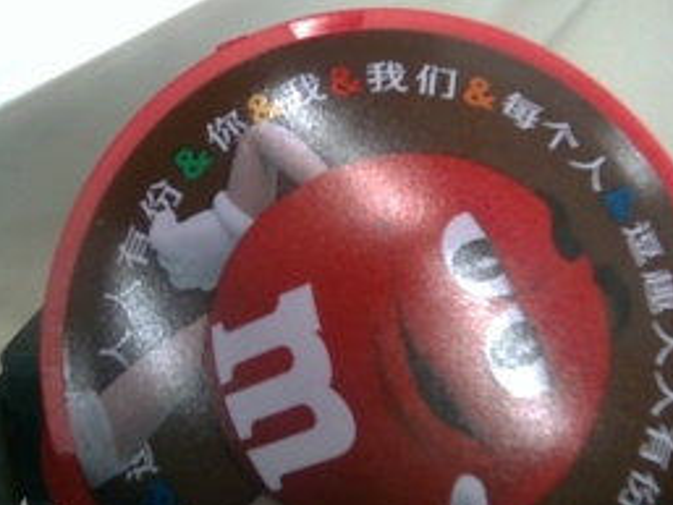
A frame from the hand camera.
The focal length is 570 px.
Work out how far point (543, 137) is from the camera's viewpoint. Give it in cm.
6.4 cm
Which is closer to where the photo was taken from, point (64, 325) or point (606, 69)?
point (64, 325)
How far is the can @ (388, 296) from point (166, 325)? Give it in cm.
2.4 cm
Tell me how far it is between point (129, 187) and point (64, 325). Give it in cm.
1.7 cm
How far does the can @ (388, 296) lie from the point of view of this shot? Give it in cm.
6.1 cm
